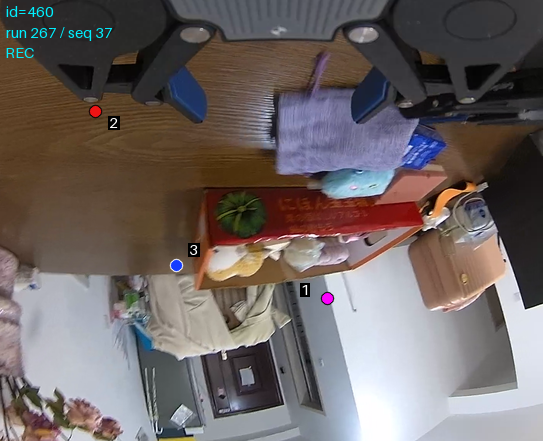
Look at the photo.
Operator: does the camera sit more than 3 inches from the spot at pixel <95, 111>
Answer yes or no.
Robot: Yes.
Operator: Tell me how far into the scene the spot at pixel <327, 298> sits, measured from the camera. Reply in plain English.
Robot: The camera is 115.6 inches from the spot at pixel <327, 298>.
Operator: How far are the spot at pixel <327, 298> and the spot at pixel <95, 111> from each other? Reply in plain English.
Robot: It comes to 117.8 inches.
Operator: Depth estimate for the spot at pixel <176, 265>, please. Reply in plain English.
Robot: Roughly 22.0 inches.
